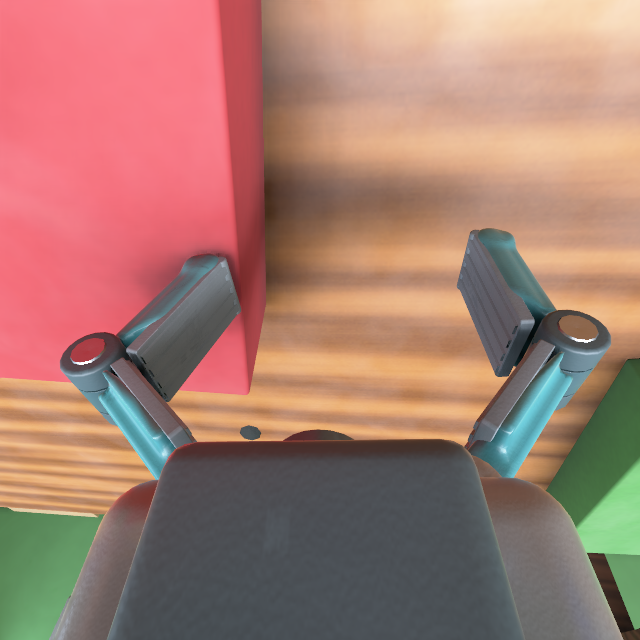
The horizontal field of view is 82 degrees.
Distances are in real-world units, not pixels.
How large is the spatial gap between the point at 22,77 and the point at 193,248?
0.187 ft

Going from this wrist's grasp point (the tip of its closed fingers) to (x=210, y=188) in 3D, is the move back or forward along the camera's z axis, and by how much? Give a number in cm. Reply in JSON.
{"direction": "back", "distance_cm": 2.7}

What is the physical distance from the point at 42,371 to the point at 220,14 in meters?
0.171

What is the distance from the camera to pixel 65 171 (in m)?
0.106

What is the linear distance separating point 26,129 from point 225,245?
0.059m

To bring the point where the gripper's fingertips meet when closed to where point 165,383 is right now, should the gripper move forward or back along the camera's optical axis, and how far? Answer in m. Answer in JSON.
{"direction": "back", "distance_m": 0.028}

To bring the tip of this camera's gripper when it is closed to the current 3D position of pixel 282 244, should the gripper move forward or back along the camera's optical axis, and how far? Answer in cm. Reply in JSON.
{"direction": "forward", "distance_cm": 6.7}

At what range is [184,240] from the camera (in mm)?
121

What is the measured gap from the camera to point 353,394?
29.7 centimetres

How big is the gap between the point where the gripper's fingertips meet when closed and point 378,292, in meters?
0.091

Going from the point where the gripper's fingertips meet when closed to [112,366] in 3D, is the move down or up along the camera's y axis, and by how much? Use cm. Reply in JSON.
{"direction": "down", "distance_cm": 3.1}

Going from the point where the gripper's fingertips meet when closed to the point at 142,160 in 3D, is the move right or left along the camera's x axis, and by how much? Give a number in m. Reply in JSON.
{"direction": "left", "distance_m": 0.054}

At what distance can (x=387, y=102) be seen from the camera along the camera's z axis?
0.150m

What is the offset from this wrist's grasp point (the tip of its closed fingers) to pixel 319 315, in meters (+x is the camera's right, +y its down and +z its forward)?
(-0.005, 0.017, 0.103)

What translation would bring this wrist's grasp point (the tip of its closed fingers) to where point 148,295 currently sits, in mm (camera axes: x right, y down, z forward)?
(-69, 11, 4)

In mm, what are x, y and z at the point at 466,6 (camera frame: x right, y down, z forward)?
(51, -108, 127)

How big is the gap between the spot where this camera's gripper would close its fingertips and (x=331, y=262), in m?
0.074

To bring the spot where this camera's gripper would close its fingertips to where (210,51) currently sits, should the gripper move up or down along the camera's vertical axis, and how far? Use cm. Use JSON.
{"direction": "up", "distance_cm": 4.2}

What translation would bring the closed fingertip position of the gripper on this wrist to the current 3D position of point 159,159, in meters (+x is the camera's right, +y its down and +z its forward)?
(-0.049, -0.025, -0.032)

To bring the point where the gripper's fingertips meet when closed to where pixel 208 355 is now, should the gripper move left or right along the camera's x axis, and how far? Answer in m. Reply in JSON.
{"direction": "left", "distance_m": 0.054}
